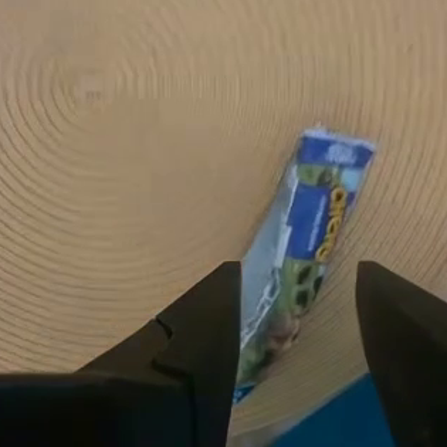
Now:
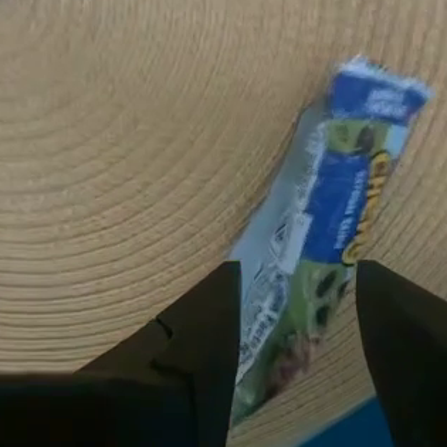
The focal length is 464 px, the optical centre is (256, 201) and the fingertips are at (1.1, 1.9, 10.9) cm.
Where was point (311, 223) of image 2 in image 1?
[291, 232]
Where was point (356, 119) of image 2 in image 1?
[320, 164]
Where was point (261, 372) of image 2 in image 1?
[261, 338]
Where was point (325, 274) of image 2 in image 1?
[302, 267]
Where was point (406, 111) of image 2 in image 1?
[357, 159]
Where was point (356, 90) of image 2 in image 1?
[319, 145]
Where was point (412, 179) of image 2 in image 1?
[371, 207]
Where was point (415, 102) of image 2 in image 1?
[363, 153]
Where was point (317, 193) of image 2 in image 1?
[293, 212]
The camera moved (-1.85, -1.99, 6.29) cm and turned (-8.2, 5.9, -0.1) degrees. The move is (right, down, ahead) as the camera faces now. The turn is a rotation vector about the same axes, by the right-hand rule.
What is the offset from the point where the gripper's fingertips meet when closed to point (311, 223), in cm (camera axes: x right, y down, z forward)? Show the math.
Match in image 1: (291, 232)
Lens distortion: small
Corrected for the turn = (291, 232) rotated by (8.2, -5.9, 0.1) degrees = (243, 165)
Shift in x = 243 - 311 = -68 px
Pixels from centre = 243 - 256 = -13 px
Depth = (focal length × move right - pixels from centre × move ahead) / shift = (464 × (-1.85) - (-13) × 6.29) / (-68) = (-858.4 - (-81.77)) / (-68) = -776.63 / (-68) = 11.4 cm
Right of the camera = (x - centre x) × depth / focal length = (311 - 256) × 11.4 / 464 = 1.4 cm
Down from the camera = (y - centre y) × depth / focal length = (223 - 201) × 11.4 / 464 = 0.5 cm
Offset = (right, down, depth) - fingertips = (1.4, 0.5, 11.4) - (1.1, 1.9, 10.9) = (0.3, -1.4, 0.5) cm
Between the fingers? maybe
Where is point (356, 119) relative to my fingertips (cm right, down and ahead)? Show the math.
Match in image 1: (320, 164)
Lens distortion: small
Corrected for the turn = (320, 164) rotated by (8.2, -5.9, 0.1) degrees = (273, 97)
Shift in x = 273 - 356 = -83 px
Pixels from centre = 273 - 256 = 17 px
Depth = (focal length × move right - pixels from centre × move ahead) / shift = (464 × (-1.85) - 17 × 6.29) / (-83) = (-858.4 - 106.93) / (-83) = -965.33 / (-83) = 11.6 cm
Right of the camera = (x - centre x) × depth / focal length = (356 - 256) × 11.6 / 464 = 2.5 cm
Down from the camera = (y - centre y) × depth / focal length = (119 - 201) × 11.6 / 464 = -2.0 cm
Offset = (right, down, depth) - fingertips = (2.5, -2.0, 11.6) - (1.1, 1.9, 10.9) = (1.4, -3.9, 0.7) cm
Between the fingers? no
